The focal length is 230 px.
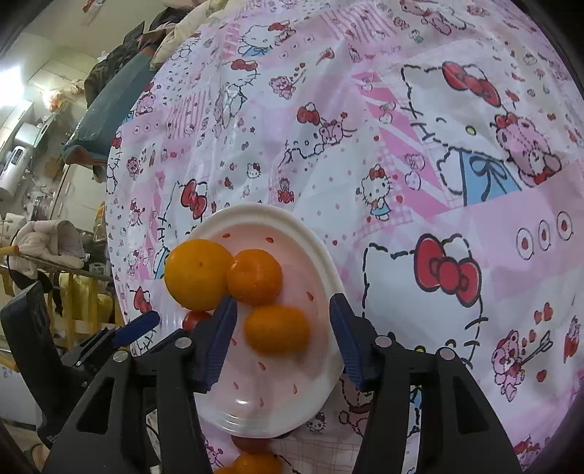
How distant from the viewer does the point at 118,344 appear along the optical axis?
0.160 m

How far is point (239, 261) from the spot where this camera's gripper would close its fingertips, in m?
0.055

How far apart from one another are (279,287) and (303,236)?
43mm

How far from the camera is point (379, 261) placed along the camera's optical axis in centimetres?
12.6

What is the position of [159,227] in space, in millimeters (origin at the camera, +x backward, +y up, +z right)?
(-282, 22, -173)

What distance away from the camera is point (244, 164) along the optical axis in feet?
0.713

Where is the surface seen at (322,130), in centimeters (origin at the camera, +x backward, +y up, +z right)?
(-18.0, 9.9, 3.5)

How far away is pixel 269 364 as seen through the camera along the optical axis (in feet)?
0.540

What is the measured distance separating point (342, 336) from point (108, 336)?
0.214 m

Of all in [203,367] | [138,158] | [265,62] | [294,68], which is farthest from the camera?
[138,158]

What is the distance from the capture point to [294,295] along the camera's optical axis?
0.551ft

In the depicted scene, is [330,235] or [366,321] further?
[330,235]

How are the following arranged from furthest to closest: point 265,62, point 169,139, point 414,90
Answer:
point 169,139 → point 265,62 → point 414,90

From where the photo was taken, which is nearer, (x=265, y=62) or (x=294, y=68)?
(x=294, y=68)

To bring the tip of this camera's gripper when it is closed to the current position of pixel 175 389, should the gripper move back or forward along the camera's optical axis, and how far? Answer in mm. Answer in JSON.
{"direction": "back", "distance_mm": 77}

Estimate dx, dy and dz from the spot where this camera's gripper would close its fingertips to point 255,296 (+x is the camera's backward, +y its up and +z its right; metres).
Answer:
(-0.030, -0.003, -0.021)

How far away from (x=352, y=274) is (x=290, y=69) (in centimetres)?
25.9

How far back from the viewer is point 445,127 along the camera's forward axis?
11.5 cm

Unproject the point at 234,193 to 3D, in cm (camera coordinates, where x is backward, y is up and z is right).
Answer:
(-22.3, 5.1, -5.0)

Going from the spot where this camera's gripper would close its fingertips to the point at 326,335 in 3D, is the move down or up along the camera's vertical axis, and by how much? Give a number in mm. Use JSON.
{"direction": "down", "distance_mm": 24}

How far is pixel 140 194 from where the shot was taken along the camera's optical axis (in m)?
0.321

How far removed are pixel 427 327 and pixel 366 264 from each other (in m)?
0.055

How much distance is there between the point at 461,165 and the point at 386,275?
0.090m

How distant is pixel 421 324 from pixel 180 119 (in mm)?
414

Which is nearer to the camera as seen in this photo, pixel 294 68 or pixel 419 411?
pixel 419 411

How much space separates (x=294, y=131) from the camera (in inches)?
7.50

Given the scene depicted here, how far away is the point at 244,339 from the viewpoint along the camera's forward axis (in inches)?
7.24
